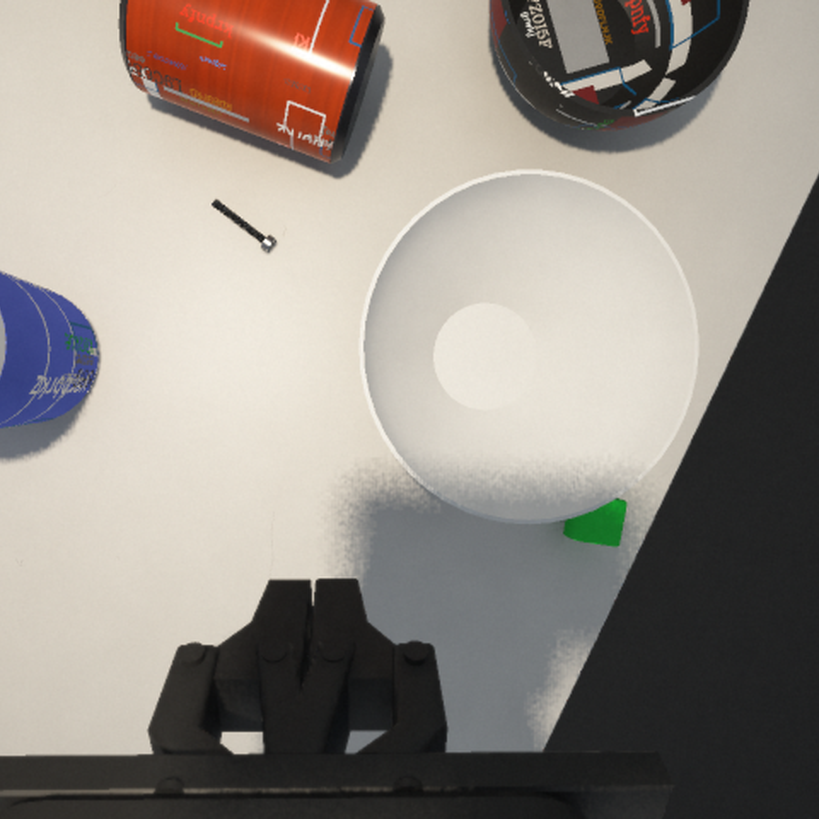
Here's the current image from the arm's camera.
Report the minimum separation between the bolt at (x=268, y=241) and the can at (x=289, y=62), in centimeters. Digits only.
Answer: 3.8
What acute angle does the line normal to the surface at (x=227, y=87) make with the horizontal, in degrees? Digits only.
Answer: 32
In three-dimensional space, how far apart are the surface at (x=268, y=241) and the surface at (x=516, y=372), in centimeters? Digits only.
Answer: 16.1
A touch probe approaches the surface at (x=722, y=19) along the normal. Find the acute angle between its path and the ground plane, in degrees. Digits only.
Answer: 8
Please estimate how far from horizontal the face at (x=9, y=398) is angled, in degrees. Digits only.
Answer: 90
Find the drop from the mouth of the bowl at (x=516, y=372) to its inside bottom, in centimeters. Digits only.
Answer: 7.0
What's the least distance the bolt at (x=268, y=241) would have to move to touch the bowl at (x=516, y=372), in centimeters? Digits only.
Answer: 7.8
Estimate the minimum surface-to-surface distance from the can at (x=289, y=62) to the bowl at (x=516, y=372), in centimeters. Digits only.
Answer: 5.7
